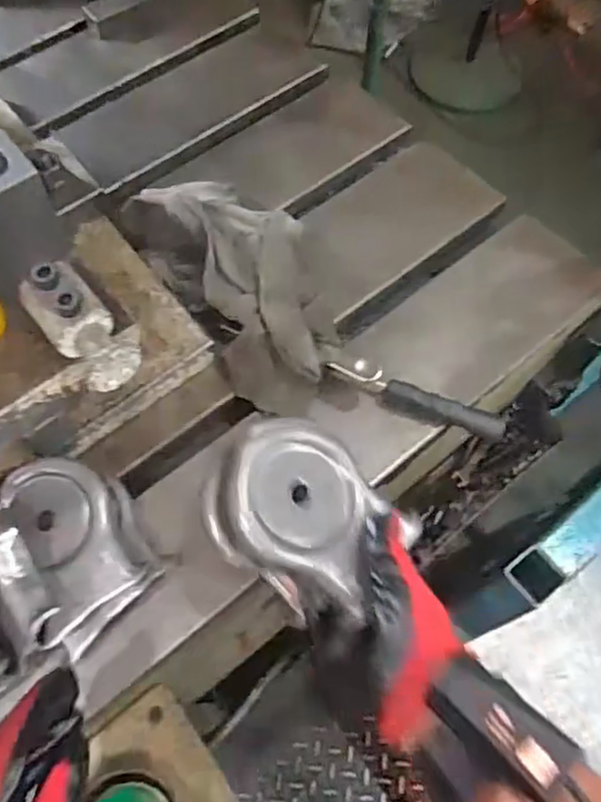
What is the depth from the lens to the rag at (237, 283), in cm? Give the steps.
Edge pixels: (185, 182), (340, 407)
Actual span parallel to the image plane ≈ 25.4 cm
Span in the image = √((340 − 185)² + (407 − 182)²) = 273 px
Focal length ≈ 670 px
Depth = focal length × actual span / span in the image = 670 × 25.4 / 273 = 62.3 cm
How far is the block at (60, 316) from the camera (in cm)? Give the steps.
Edge pixels: (30, 268), (98, 351)
Actual span parallel to the image plane ≈ 7.7 cm
Span in the image = √((98 − 30)² + (351 − 268)²) = 107 px
Depth = focal length × actual span / span in the image = 670 × 7.7 / 107 = 48.2 cm
